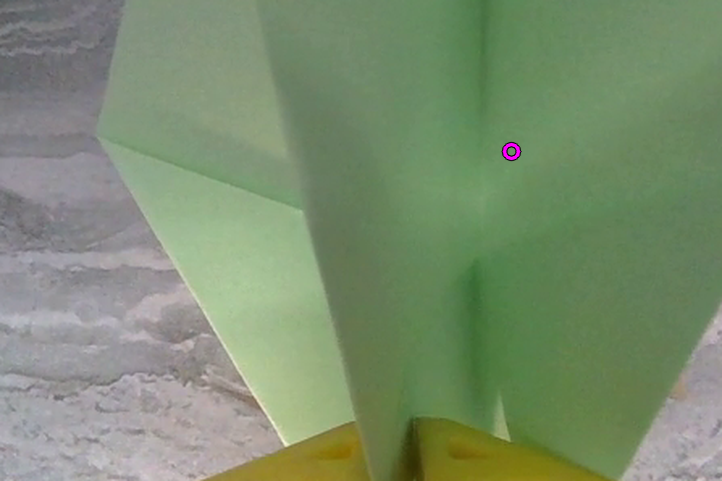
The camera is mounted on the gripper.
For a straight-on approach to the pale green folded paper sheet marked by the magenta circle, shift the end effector 0.6 inches to the right and 1.6 inches up.
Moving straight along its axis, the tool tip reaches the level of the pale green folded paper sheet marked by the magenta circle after 0.7 inches.
